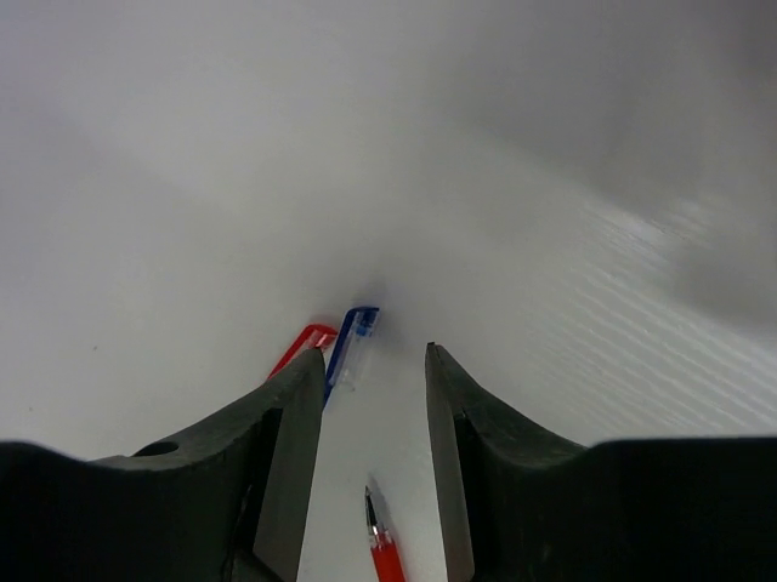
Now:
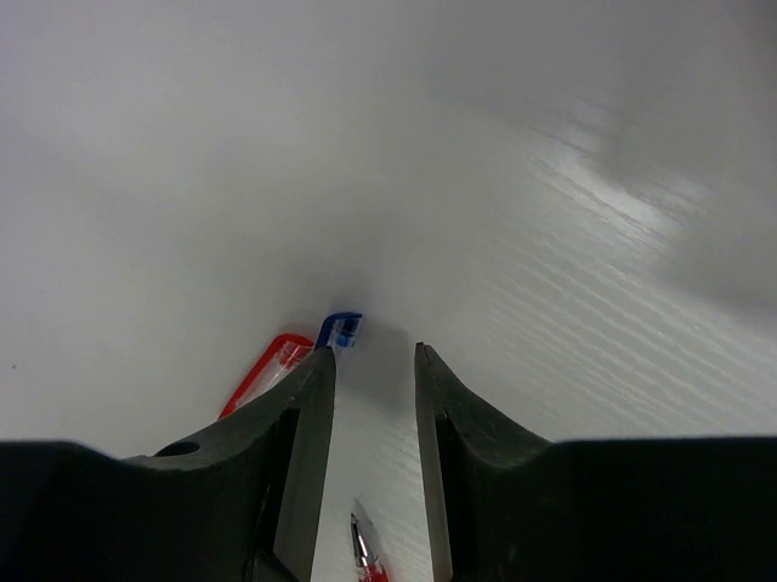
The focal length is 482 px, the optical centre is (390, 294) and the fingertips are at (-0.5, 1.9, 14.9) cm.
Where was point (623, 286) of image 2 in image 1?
[612, 288]
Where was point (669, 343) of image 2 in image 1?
[655, 342]
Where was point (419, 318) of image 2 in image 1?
[430, 313]
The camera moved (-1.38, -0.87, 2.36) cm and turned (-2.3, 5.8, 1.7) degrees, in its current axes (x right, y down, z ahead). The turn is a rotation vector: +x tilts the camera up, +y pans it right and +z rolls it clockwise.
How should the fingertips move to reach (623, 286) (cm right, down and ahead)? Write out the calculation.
In image 1: (612, 288)
Lens distortion: small
Corrected for the turn = (612, 288) rotated by (2.3, -5.8, -1.7) degrees = (555, 264)
Shift in x = 555 − 623 = -68 px
Pixels from centre = 555 − 390 = 165 px
Depth = (focal length × move right − pixels from centre × move ahead) / shift = (482 × (-1.38) − 165 × 2.36) / (-68) = (-665.16 − 389.4) / (-68) = -1054.56 / (-68) = 15.5 cm
Right of the camera = (x − centre x) × depth / focal length = (623 − 390) × 15.5 / 482 = 7.5 cm
Down from the camera = (y − centre y) × depth / focal length = (286 − 294) × 15.5 / 482 = -0.3 cm
Offset = (right, down, depth) − fingertips = (7.5, -0.3, 15.5) − (-0.5, 1.9, 14.9) = (8.0, -2.2, 0.6) cm
If I closed now, would that point be between the fingertips? no
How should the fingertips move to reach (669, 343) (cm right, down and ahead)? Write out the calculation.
In image 1: (655, 342)
Lens distortion: small
Corrected for the turn = (655, 342) rotated by (2.3, -5.8, -1.7) degrees = (595, 314)
Shift in x = 595 − 669 = -74 px
Pixels from centre = 595 − 390 = 205 px
Depth = (focal length × move right − pixels from centre × move ahead) / shift = (482 × (-1.38) − 205 × 2.36) / (-74) = (-665.16 − 483.8) / (-74) = -1148.96 / (-74) = 15.5 cm
Right of the camera = (x − centre x) × depth / focal length = (669 − 390) × 15.5 / 482 = 9.0 cm
Down from the camera = (y − centre y) × depth / focal length = (343 − 294) × 15.5 / 482 = 1.6 cm
Offset = (right, down, depth) − fingertips = (9.0, 1.6, 15.5) − (-0.5, 1.9, 14.9) = (9.5, -0.3, 0.6) cm
If I closed now, would that point be between the fingertips? no
